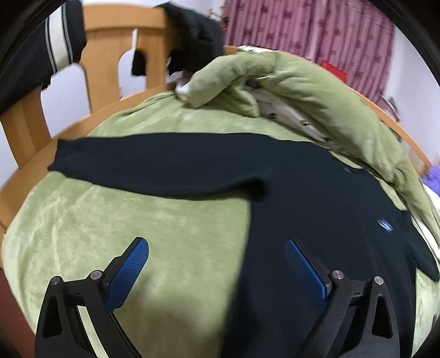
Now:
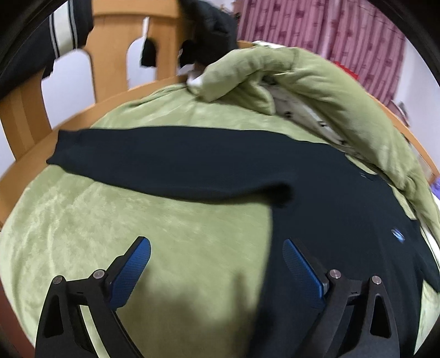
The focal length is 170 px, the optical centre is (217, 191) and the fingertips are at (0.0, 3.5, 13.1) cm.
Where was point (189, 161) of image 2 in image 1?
[176, 163]
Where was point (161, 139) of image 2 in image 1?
[151, 145]
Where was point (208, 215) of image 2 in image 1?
[192, 210]
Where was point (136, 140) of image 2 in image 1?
[129, 147]
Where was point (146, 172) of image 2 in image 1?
[138, 175]
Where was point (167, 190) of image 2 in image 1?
[158, 190]
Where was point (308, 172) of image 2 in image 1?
[288, 168]
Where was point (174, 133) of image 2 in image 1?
[163, 139]
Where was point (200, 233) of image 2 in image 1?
[186, 225]
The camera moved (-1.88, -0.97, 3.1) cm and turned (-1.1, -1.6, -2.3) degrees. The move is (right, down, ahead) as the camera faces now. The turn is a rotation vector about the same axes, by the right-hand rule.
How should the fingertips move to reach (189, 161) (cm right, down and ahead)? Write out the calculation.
In image 1: (176, 163)
Lens distortion: small
Without the rotation = (176, 163) rotated by (1.1, 1.6, 2.3) degrees = (182, 158)
Parallax in x = 182 - 189 = -7 px, too small to triangulate
Depth by eye ~ 25.8 cm
Right of the camera ~ -4.3 cm
Down from the camera ~ -4.8 cm
Offset = (right, down, depth) - fingertips = (-4.3, -4.8, 25.8) - (0.0, 3.5, 13.1) = (-4.3, -8.3, 12.7) cm
Would the fingertips close on that exact spot? no
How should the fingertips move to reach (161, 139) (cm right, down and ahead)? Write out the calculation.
In image 1: (151, 145)
Lens distortion: small
Without the rotation = (151, 145) rotated by (1.1, 1.6, 2.3) degrees = (158, 139)
Parallax in x = 158 - 161 = -3 px, too small to triangulate
Depth by eye ~ 29.2 cm
Right of the camera ~ -10.3 cm
Down from the camera ~ -9.6 cm
Offset = (right, down, depth) - fingertips = (-10.3, -9.6, 29.2) - (0.0, 3.5, 13.1) = (-10.3, -13.1, 16.1) cm
Would the fingertips close on that exact spot? no
